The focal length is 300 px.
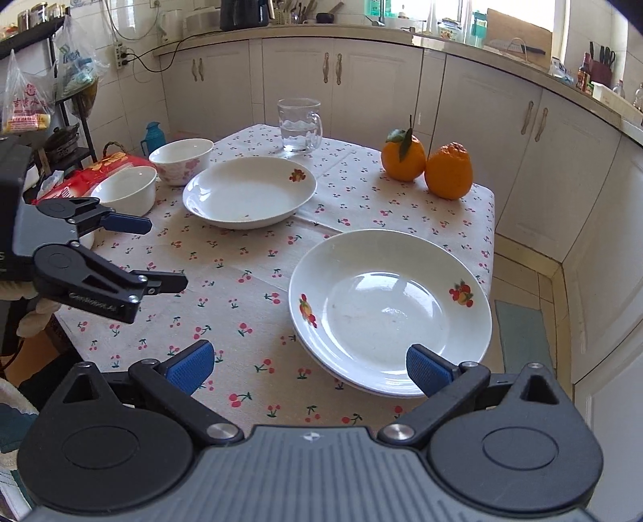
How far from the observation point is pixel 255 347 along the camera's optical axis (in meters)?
0.251

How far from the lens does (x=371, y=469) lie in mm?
44

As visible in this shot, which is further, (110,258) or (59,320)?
(110,258)

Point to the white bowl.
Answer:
(125, 193)

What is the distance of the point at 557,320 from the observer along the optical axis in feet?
2.932

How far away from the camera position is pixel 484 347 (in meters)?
0.191

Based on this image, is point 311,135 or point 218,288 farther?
point 311,135

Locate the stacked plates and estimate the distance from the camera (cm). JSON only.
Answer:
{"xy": [390, 313], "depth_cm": 27.4}

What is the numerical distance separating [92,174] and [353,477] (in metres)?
0.819

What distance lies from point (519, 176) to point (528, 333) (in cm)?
60.9

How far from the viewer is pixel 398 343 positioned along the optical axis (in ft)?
0.823

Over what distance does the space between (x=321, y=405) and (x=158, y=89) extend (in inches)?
82.38

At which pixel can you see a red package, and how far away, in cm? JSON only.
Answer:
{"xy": [93, 173], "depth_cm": 57.7}

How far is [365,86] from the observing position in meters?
1.034

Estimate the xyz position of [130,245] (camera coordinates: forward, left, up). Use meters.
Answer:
(0.341, 0.238, 0.040)

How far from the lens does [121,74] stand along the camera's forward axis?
120.5 cm

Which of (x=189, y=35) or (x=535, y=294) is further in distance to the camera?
(x=189, y=35)

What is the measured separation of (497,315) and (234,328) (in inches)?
40.37

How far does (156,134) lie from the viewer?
1.458 meters

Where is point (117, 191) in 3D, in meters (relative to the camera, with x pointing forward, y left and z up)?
(0.391, 0.307, 0.135)
